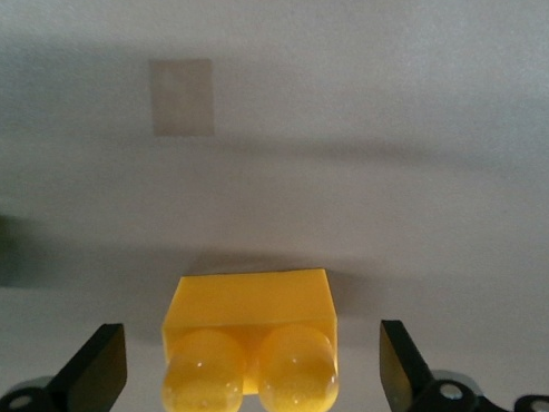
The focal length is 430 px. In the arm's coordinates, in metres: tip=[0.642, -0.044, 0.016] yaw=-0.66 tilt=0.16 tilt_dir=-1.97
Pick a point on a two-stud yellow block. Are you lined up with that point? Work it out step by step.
Two-stud yellow block: pixel (242, 334)
Going straight down, the gripper lands at: (254, 330)
Error right in the image ≈ -0.004 m
Error up in the image ≈ 0.004 m
Image right, in the arm's axes = (cos(yaw), sin(yaw)) = (cos(-0.66), sin(-0.66)) = (0.790, -0.613)
Image up, in the arm's axes = (-sin(yaw), cos(yaw)) = (0.613, 0.790)
Move = error right * image right + error up * image up = -0.004 * (0.790, -0.613) + 0.004 * (0.613, 0.790) = (-0.001, 0.006) m
New position = tip + move = (0.642, -0.044) + (-0.001, 0.006) = (0.641, -0.038) m
Distance to move = sqrt((-0.001)^2 + 0.006^2) = 0.006 m
Lined up (within 0.02 m)? 0.006 < 0.02, so yes
